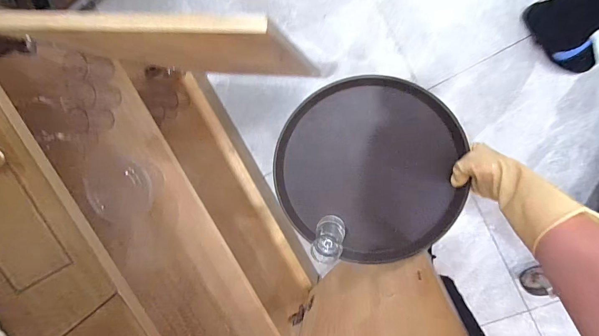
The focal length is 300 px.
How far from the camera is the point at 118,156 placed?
2.116 ft

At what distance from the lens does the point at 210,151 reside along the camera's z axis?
0.927 m

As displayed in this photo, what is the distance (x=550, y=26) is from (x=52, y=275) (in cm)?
111.2

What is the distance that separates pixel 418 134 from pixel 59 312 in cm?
55.4

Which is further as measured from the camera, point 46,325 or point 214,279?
point 214,279

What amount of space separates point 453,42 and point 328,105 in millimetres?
560

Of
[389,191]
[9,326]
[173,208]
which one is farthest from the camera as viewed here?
[173,208]

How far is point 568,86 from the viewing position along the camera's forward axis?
81.6cm

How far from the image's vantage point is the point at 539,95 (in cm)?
83.9

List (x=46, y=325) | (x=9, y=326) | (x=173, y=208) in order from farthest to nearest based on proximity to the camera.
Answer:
(x=173, y=208) → (x=46, y=325) → (x=9, y=326)

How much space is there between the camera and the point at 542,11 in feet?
2.489

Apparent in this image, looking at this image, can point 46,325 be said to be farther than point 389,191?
No

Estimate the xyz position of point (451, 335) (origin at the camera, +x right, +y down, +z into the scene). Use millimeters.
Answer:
(191, 211, 376)

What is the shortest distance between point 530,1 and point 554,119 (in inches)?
12.89

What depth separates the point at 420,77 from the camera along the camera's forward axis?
88.1cm

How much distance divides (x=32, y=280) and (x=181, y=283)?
17.23 inches

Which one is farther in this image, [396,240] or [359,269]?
[359,269]

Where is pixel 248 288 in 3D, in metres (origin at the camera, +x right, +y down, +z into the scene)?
(-0.114, 0.271, 0.673)

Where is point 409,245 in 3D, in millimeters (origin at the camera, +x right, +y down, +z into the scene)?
(206, 144, 557)

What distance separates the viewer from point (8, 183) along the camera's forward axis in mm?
335

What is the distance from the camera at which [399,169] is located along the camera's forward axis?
549 millimetres

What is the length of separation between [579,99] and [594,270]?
76.3 cm

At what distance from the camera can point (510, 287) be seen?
0.951 meters
